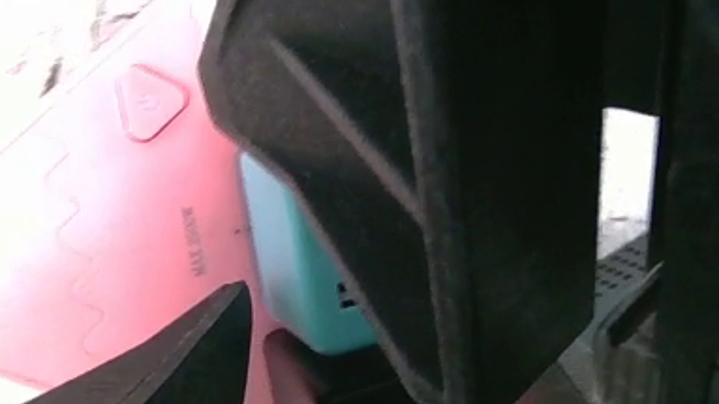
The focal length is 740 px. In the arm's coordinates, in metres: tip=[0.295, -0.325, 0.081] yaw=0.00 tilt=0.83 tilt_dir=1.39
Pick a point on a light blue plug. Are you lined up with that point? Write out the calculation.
Light blue plug: at (306, 294)
Where the gripper would land if lowered vertically: (372, 301)
Error right in the image ≈ -0.014 m
Error up in the image ≈ 0.005 m
Image right, in the arm's axes = (cos(yaw), sin(yaw)) = (cos(0.00), sin(0.00)) = (1.000, 0.000)
Image up, in the arm's axes = (-sin(yaw), cos(yaw)) = (0.000, 1.000)
Move = error right * image right + error up * image up = -0.014 * (1.000, 0.000) + 0.005 * (0.000, 1.000) = (-0.014, 0.005) m
Goal = tip + move = (0.295, -0.325) + (-0.014, 0.005) = (0.281, -0.320) m
Length of the move = sqrt((-0.014)^2 + 0.005^2) = 0.015 m
Lined up (within 0.02 m)? 0.015 < 0.02, so yes
